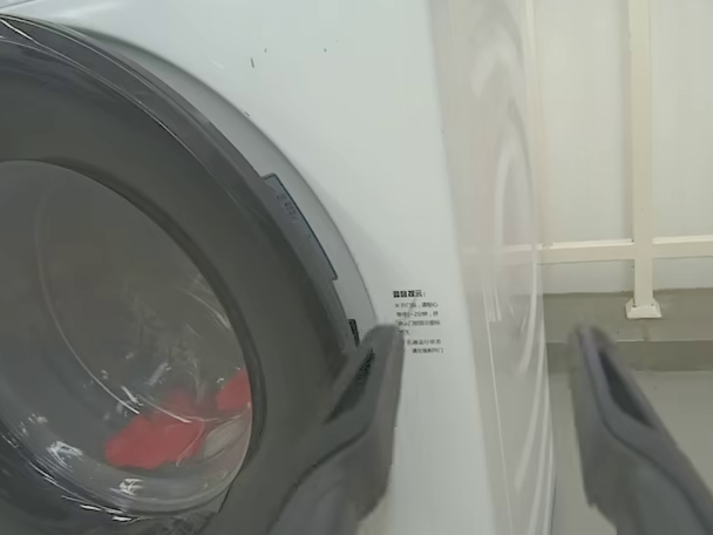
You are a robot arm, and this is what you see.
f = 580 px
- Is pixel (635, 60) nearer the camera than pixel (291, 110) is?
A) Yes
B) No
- B
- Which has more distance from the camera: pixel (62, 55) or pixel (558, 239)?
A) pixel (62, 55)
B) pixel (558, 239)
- B
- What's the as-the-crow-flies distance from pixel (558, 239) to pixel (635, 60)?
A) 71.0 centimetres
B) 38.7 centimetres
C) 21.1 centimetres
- B
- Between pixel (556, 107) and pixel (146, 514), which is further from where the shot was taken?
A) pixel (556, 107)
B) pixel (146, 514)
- A
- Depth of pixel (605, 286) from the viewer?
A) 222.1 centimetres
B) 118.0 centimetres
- B
